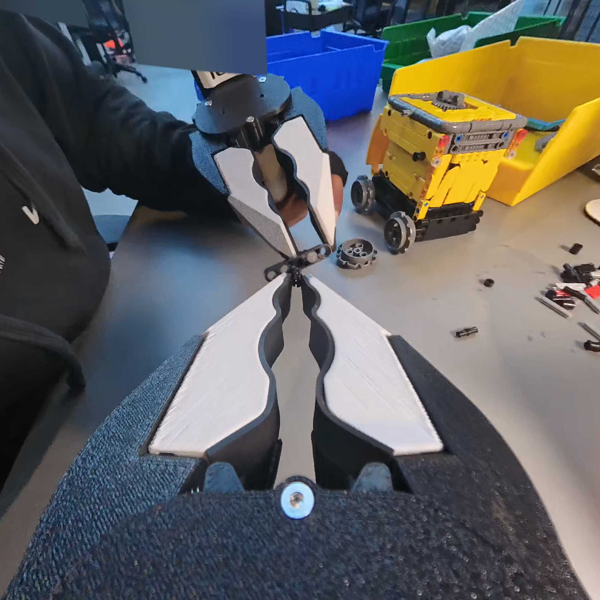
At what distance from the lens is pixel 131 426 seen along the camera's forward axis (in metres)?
0.07

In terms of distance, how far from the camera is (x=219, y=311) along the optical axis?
26.2 cm

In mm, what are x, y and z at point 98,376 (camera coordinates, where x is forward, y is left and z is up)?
(224, 150, -58)

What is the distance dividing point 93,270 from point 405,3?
3723 mm

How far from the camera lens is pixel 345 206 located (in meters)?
0.37

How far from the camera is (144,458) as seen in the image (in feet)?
0.20

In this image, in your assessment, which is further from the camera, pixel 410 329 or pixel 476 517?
pixel 410 329

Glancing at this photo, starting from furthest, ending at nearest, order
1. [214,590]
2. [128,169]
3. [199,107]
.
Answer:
[128,169] → [199,107] → [214,590]

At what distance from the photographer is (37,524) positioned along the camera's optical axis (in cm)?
16.2

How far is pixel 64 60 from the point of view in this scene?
0.30 metres

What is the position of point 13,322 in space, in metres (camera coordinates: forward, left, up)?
(0.181, 0.172, -0.014)

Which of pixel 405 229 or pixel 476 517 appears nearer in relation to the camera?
pixel 476 517

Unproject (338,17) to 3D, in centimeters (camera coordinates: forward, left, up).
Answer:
(189.8, -24.2, 174.1)

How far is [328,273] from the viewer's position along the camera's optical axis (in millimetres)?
287

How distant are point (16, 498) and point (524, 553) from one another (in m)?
0.25

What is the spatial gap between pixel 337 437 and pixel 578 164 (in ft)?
1.66

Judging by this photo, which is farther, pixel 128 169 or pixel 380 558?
pixel 128 169

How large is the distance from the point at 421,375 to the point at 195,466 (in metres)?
0.06

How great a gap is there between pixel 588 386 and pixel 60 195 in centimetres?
42.5

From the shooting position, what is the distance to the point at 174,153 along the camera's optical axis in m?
0.34

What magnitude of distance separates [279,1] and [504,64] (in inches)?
91.26

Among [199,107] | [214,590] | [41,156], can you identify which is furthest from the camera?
[41,156]

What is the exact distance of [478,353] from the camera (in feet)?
0.72
